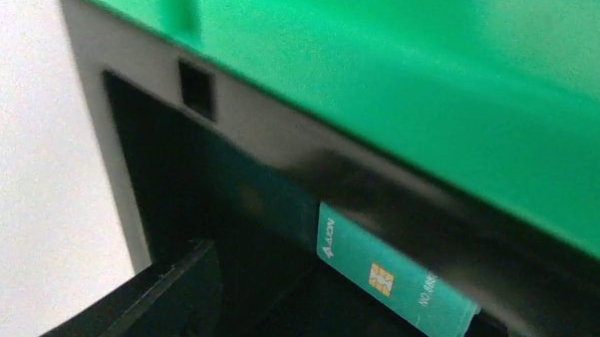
Where should a robot be, left or right of the teal credit card @ (409, 289), to pull it away from the side edge of the picture it's nearest?
[1] left
[2] right
[1] left

If this image were projected onto a see-through screen, is the teal credit card @ (409, 289) on the left or right for viewers on the projector's side?
[1] right
[2] left
[1] right

